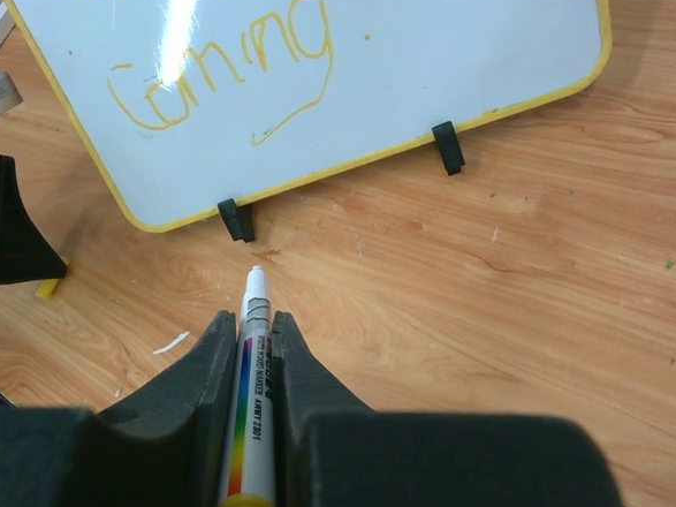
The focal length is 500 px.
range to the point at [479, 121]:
33 cm.
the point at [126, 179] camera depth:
36 cm.
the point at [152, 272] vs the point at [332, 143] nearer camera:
The point at [332, 143].
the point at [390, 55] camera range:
32 cm.
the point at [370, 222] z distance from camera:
36 cm.
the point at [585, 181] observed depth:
33 cm.
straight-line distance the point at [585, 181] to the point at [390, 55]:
14 cm.
